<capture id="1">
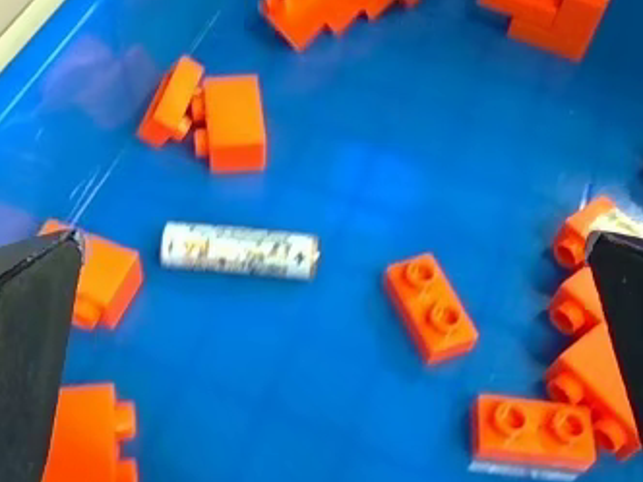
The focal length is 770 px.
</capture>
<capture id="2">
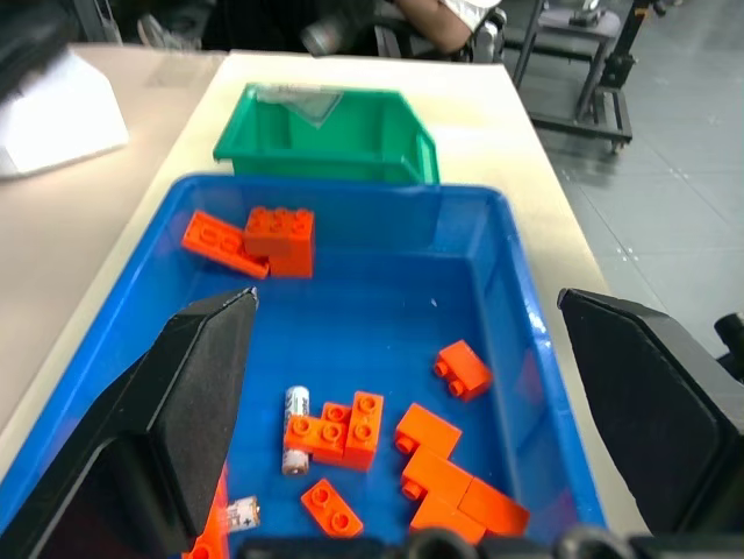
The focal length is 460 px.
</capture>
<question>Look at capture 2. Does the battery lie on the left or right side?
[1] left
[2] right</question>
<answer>1</answer>
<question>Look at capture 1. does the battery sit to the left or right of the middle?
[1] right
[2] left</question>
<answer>2</answer>
